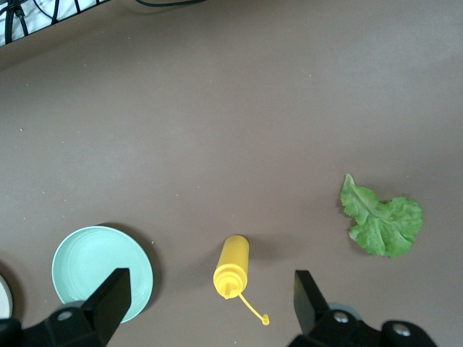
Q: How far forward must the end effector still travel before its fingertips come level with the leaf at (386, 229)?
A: Approx. 31.5 centimetres
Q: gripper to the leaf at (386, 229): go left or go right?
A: Right
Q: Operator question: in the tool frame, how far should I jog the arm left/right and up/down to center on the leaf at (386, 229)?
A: Right: 28.3 centimetres, down: 7.4 centimetres
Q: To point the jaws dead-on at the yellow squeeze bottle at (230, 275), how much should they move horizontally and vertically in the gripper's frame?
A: Right: 0.9 centimetres, down: 10.0 centimetres
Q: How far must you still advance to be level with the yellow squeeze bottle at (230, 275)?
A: Approx. 20.2 centimetres
